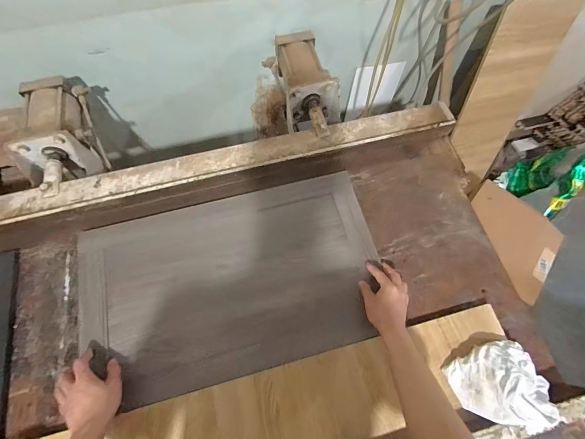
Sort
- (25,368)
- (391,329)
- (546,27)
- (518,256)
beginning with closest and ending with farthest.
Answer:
(391,329)
(25,368)
(546,27)
(518,256)

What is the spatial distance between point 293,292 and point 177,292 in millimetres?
252

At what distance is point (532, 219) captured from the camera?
1.03m

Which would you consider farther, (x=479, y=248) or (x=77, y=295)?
(x=479, y=248)

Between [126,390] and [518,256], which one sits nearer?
[126,390]

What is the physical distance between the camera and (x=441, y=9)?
0.85m

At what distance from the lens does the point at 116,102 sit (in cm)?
96.6

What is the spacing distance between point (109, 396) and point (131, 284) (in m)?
0.21

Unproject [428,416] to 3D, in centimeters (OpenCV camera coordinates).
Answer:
(18.8, 27.3, 38.8)

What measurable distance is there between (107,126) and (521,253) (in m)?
1.59

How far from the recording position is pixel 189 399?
1.748 feet

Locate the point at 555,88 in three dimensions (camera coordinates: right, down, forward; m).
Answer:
(1.185, -0.589, 1.263)

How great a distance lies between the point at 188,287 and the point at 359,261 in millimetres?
385

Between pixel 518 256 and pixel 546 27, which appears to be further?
pixel 518 256

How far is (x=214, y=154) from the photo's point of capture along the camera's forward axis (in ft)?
2.33

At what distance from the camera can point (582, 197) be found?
65.50 inches

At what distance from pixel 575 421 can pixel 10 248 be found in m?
1.24

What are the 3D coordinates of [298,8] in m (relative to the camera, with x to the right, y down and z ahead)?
(0.017, -0.589, 0.783)

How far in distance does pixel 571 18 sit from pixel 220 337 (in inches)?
51.50

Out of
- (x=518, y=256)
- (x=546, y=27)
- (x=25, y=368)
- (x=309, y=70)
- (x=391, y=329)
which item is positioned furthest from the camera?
(x=518, y=256)

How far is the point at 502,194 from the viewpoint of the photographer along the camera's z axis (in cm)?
107.7

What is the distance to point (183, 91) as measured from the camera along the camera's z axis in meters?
1.00

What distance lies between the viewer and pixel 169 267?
63.0 centimetres
